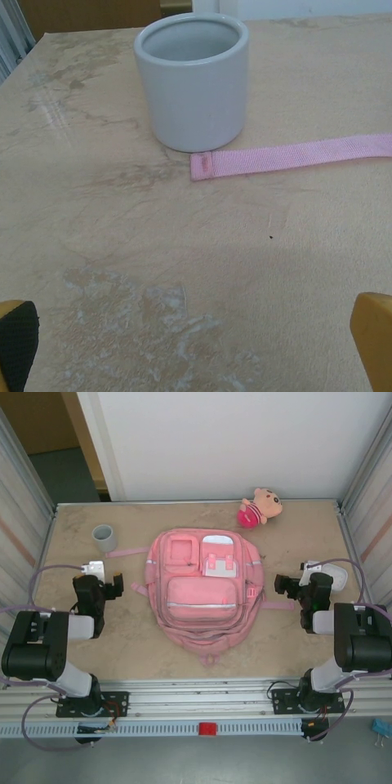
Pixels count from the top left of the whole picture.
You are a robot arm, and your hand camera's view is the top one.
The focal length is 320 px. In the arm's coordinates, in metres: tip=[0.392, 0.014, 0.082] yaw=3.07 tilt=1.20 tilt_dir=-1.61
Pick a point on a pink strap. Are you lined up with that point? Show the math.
Pink strap: at (322, 152)
Where the gripper would land if it went straight down: (206, 375)
Offset right in the image: about 0.086 m
Offset up in the image: about 0.138 m
Image right, in the arm's axes = (cos(yaw), sin(yaw)) = (cos(3.07), sin(3.07)) = (-0.997, 0.072)
Image up, in the arm's axes = (-sin(yaw), cos(yaw)) = (-0.072, -0.997)
Move = offset right * image right + offset up * image up = 0.086 * (-0.997, 0.072) + 0.138 * (-0.072, -0.997) = (-0.096, -0.131) m
New position = tip + move = (0.392, 0.014) + (-0.096, -0.131) = (0.296, -0.117) m
Length of the move = sqrt((-0.096)^2 + (-0.131)^2) = 0.162 m
Lined up (within 0.02 m)? 0.162 >= 0.02, so no
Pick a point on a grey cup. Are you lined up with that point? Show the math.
Grey cup: at (192, 81)
Where the gripper would land if it went straight down: (206, 375)
Offset right in the image: about 0.000 m
Offset up in the image: about 0.139 m
Image right, in the arm's axes = (cos(yaw), sin(yaw)) = (cos(3.07), sin(3.07)) = (-0.997, 0.072)
Image up, in the arm's axes = (-sin(yaw), cos(yaw)) = (-0.072, -0.997)
Move = offset right * image right + offset up * image up = 0.000 * (-0.997, 0.072) + 0.139 * (-0.072, -0.997) = (-0.010, -0.139) m
New position = tip + move = (0.392, 0.014) + (-0.010, -0.139) = (0.382, -0.125) m
Length of the move = sqrt((-0.010)^2 + (-0.139)^2) = 0.139 m
Lined up (within 0.02 m)? 0.139 >= 0.02, so no
